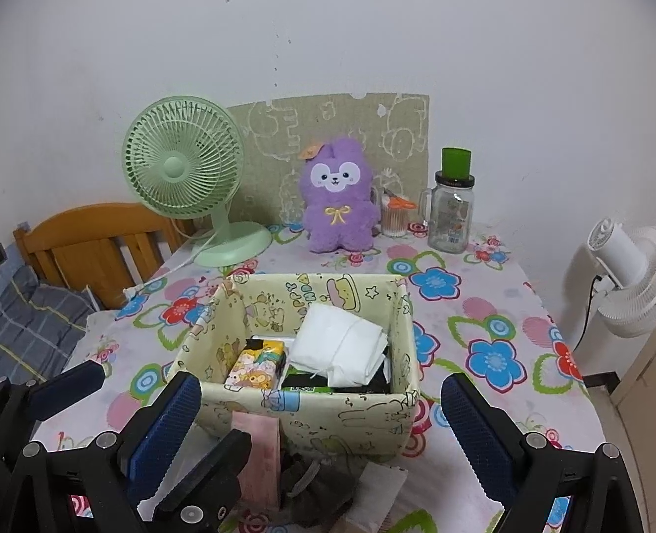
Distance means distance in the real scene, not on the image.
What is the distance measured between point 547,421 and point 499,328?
150mm

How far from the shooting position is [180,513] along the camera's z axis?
58 millimetres

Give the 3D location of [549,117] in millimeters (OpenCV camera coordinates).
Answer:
(480, -336, 474)

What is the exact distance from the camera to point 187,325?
411 millimetres

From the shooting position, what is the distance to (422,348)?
13.44 inches

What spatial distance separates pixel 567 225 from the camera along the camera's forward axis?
58.8 centimetres

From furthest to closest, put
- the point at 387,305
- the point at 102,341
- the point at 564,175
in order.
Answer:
the point at 564,175 → the point at 102,341 → the point at 387,305

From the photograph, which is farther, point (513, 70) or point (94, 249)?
point (94, 249)

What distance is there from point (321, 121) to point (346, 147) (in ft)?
0.25

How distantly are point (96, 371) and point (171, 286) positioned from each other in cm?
40.2

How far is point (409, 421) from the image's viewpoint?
19.5 centimetres

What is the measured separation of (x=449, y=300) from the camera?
1.356ft

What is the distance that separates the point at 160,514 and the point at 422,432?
0.830ft

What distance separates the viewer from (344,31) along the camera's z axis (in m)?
0.46

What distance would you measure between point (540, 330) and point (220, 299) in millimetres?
412

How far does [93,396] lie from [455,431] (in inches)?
16.67

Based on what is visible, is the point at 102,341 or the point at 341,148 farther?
the point at 341,148

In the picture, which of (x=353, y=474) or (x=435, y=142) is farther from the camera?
(x=435, y=142)

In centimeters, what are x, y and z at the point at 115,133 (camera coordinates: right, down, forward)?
(-54.1, -35.7, 59.1)

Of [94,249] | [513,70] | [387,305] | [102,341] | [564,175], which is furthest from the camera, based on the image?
[94,249]

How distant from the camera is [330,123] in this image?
22.32 inches

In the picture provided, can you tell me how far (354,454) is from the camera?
0.776 ft

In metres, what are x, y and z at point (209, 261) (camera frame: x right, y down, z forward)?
(-0.226, -0.012, 0.552)
